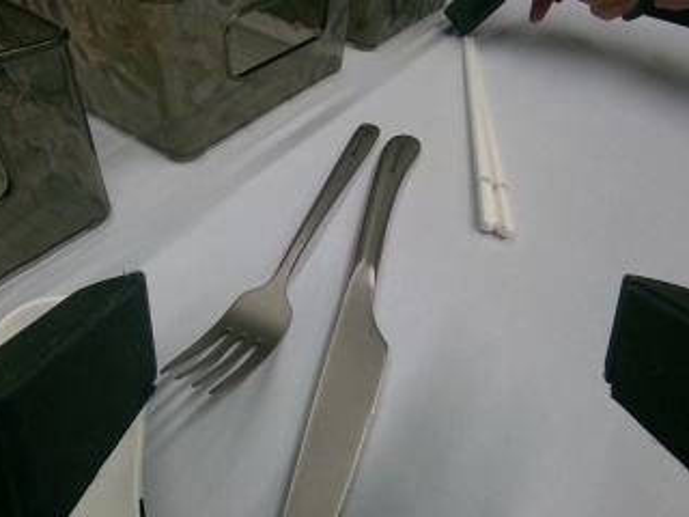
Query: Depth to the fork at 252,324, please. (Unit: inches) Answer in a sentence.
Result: Measured from the camera, the fork at 252,324 is 6.8 in away.
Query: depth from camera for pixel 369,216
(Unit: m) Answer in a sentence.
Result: The z-distance from the camera to pixel 369,216 is 0.217 m.
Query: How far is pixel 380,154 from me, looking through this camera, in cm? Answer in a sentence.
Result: From where the picture was taken, pixel 380,154 is about 25.6 cm away.
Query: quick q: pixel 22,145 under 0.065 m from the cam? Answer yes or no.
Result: No
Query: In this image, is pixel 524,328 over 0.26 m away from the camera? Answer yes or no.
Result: No
